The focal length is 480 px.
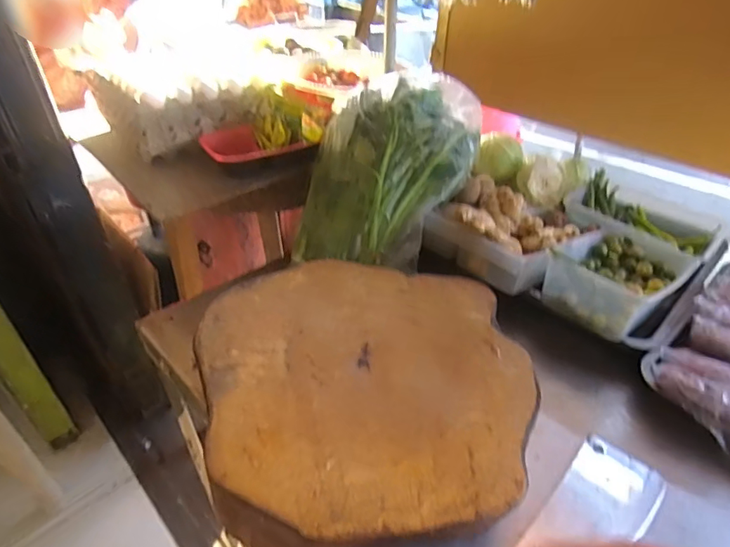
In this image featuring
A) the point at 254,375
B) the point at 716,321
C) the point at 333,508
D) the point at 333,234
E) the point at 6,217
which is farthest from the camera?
the point at 6,217

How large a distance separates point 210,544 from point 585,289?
41.07 inches

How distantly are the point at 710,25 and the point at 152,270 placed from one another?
1.599 m

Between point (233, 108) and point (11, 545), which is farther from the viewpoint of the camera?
point (11, 545)

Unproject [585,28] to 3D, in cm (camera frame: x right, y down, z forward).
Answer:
(63.6, -70.6, 136.9)

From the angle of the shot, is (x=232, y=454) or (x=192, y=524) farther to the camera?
(x=192, y=524)

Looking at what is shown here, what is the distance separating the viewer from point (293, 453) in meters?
0.472

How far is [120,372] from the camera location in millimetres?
1318

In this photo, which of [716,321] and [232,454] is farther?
[716,321]

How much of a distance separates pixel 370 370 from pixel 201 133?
584 millimetres

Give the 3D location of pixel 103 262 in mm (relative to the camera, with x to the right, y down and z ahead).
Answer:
(-637, -27, 1198)

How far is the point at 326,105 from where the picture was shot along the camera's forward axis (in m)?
0.900

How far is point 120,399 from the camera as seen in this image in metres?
1.334

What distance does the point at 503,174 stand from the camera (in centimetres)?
95.5

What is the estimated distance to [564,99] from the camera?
1.524 metres

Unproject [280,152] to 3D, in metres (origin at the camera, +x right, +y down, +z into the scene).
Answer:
(-0.147, -0.212, 0.848)

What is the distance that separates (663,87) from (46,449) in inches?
77.97

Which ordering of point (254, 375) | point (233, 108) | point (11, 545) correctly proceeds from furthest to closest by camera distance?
1. point (11, 545)
2. point (233, 108)
3. point (254, 375)

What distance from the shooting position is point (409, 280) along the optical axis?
2.292ft

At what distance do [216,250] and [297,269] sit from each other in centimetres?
70.7

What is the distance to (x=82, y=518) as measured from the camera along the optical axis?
3.815ft

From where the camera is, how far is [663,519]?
1.703ft

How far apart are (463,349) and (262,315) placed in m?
0.263
